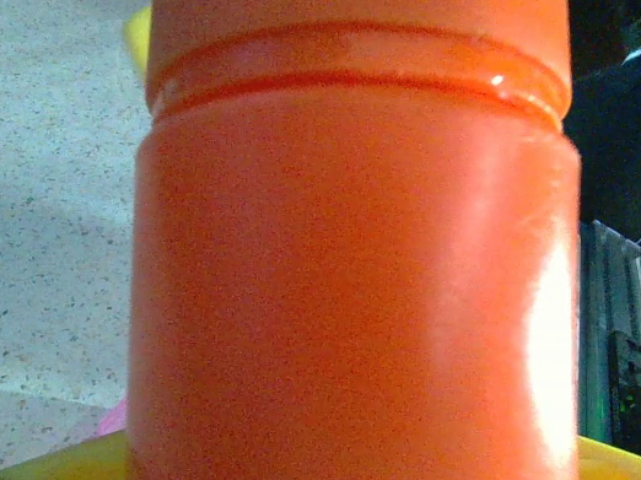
- From this vantage point, how far off is the orange bottle at column 348, row 335?
- 4.6 cm.
- Camera-to-spot at column 111, row 75 range?
- 46.6 cm.
- Based on this photo, what's the distance between the spot at column 111, row 75 and the orange bottle at column 348, row 335?
- 49.5 cm.
- Which has the lower depth value, the spot at column 98, row 318 or the spot at column 28, row 135?
- The spot at column 98, row 318.
- What depth does the camera see the spot at column 76, row 129 at?
- 39.6 cm.
- Is the spot at column 621, row 438 in front of the spot at column 499, row 90, as seen from the camera? (Y/N)
- N.
